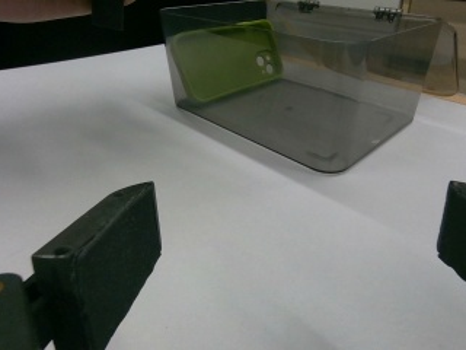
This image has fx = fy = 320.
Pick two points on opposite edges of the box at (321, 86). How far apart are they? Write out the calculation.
Real size ≈ 25.1 cm
Edges: (171, 72), (418, 96)
Size in the image = √((418 - 171)² + (96 - 72)²) = 248 px
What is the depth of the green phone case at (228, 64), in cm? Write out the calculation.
Real size ≈ 5.2 cm
Edges: (218, 27), (236, 90)
Size in the image = √((236 - 218)² + (90 - 27)²) = 66 px
Distance = focal length · real size / size in the image = 320 · 5.2 / 66 = 25.2 cm
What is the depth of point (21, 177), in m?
0.24
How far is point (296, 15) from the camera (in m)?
0.39
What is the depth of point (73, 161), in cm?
26.3
